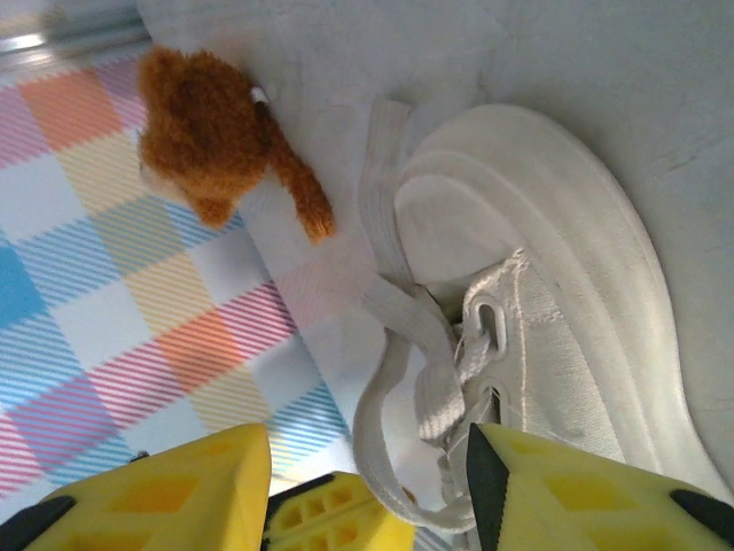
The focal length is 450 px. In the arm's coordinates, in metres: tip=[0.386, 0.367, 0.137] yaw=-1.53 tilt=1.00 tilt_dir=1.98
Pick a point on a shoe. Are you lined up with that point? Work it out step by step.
Shoe: pixel (521, 276)
Where the gripper would land if lowered straight down: (678, 234)
Error right in the picture ~ -0.021 m
Error up in the picture ~ -0.010 m
Picture right, in the arm's axes = (cos(yaw), sin(yaw)) = (cos(-1.53), sin(-1.53)) = (0.041, -0.999)
Picture up, in the arm's axes = (-sin(yaw), cos(yaw)) = (0.999, 0.041)
Move = error right * picture right + error up * picture up = -0.021 * (0.041, -0.999) + (-0.010) * (0.999, 0.041) = (-0.011, 0.021) m
New position = tip + move = (0.386, 0.367) + (-0.011, 0.021) = (0.375, 0.388) m
Distance to move = sqrt((-0.011)**2 + 0.021**2) = 0.024 m
Lined up (within 0.02 m)? 0.024 >= 0.02, so no
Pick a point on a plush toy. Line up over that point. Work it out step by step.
Plush toy: pixel (212, 137)
Where the gripper would land if lowered straight down: (678, 234)
Error right in the picture ~ -0.280 m
Error up in the picture ~ -0.063 m, ignoring height (the point only appears above the landing spot because of the viewpoint)
Picture right, in the arm's axes = (cos(yaw), sin(yaw)) = (cos(-1.53), sin(-1.53)) = (0.041, -0.999)
Picture up, in the arm's axes = (-sin(yaw), cos(yaw)) = (0.999, 0.041)
Move = error right * picture right + error up * picture up = -0.280 * (0.041, -0.999) + (-0.063) * (0.999, 0.041) = (-0.074, 0.277) m
New position = tip + move = (0.386, 0.367) + (-0.074, 0.277) = (0.312, 0.644) m
Distance to move = sqrt((-0.074)**2 + 0.277**2) = 0.287 m
Lined up to begin with (within 0.02 m)? 0.287 >= 0.02, so no
